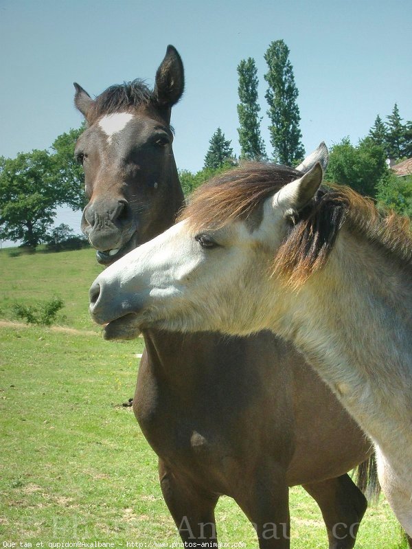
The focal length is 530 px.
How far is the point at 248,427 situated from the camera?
10.3ft

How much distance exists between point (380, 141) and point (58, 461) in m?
62.3

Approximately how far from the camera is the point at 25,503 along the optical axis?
5582mm

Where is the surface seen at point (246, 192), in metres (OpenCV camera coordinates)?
(0.19, -0.39, 2.51)

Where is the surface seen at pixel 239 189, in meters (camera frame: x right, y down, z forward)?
(0.16, -0.40, 2.52)

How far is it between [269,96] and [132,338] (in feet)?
148

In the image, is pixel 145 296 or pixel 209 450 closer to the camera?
pixel 145 296

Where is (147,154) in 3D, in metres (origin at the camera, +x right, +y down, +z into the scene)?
(-0.38, -0.78, 3.45)

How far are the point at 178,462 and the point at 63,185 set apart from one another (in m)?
31.0

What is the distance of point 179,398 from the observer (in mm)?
3238

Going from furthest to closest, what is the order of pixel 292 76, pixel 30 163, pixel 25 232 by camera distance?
pixel 292 76 → pixel 30 163 → pixel 25 232

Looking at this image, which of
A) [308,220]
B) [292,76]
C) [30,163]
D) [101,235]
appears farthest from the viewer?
[292,76]

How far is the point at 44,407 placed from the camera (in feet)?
31.5

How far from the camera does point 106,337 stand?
2594mm

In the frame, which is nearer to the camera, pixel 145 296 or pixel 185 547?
pixel 145 296

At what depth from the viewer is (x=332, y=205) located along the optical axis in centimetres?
247

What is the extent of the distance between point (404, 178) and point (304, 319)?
2231cm

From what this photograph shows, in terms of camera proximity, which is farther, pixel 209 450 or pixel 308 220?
pixel 209 450

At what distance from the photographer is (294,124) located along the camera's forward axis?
147 feet

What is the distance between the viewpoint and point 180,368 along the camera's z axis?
3256mm

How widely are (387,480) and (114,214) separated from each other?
79.5 inches

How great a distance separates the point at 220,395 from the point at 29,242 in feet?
82.9

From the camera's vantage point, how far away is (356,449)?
3.79 m
